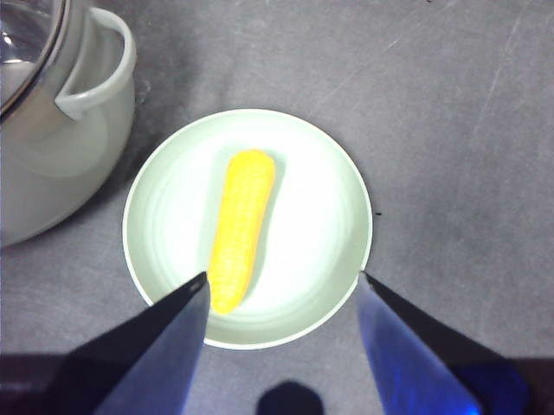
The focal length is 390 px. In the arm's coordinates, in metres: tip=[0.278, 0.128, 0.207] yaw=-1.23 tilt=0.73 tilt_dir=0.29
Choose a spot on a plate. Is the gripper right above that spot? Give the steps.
Plate: pixel (332, 208)
Spot straight below the gripper: (270, 322)
Offset right in the image: about 0.051 m
Offset up in the image: about 0.094 m
Image right, in the arm's axes = (cos(yaw), sin(yaw)) = (cos(-1.23), sin(-1.23)) = (0.334, -0.942)
Image up, in the arm's axes = (-sin(yaw), cos(yaw)) = (0.942, 0.334)
Move = offset right * image right + offset up * image up = 0.051 * (0.334, -0.942) + 0.094 * (0.942, 0.334) = (0.106, -0.017) m
New position = tip + move = (0.278, 0.128) + (0.106, -0.017) = (0.384, 0.111) m
Distance to move = sqrt(0.106^2 + (-0.017)^2) = 0.107 m
Lined up (within 0.02 m)? 0.107 >= 0.02, so no
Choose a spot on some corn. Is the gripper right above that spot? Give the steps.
Corn: pixel (240, 229)
Spot straight below the gripper: (270, 322)
Offset right in the image: about -0.026 m
Offset up in the image: about 0.064 m
Image right, in the arm's axes = (cos(yaw), sin(yaw)) = (cos(-1.23), sin(-1.23)) = (0.334, -0.942)
Image up, in the arm's axes = (-sin(yaw), cos(yaw)) = (0.942, 0.334)
Move = offset right * image right + offset up * image up = -0.026 * (0.334, -0.942) + 0.064 * (0.942, 0.334) = (0.052, 0.046) m
New position = tip + move = (0.278, 0.128) + (0.052, 0.046) = (0.330, 0.174) m
Distance to move = sqrt(0.052^2 + 0.046^2) = 0.069 m
Lined up (within 0.02 m)? 0.069 >= 0.02, so no
